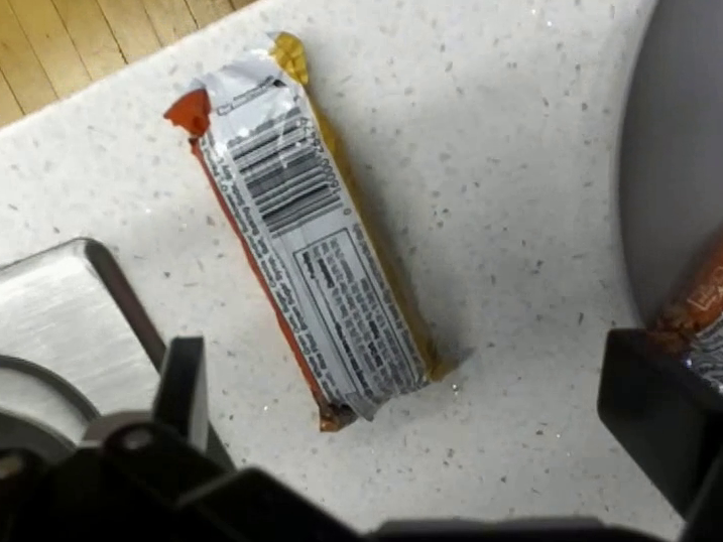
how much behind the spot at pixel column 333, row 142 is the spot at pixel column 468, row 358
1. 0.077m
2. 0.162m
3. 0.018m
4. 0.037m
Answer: 4.
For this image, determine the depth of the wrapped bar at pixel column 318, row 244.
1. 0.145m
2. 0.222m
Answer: 2.
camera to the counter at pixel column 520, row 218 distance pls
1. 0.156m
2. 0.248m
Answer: 2.
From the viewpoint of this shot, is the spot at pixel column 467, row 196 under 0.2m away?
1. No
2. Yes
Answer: 1.
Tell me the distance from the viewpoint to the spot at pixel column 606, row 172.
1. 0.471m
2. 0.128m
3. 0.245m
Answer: 3.
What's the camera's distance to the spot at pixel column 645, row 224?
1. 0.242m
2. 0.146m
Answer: 1.
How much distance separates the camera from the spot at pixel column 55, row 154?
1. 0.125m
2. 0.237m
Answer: 2.
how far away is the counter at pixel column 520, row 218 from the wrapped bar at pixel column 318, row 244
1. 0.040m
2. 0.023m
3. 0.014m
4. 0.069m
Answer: 4.
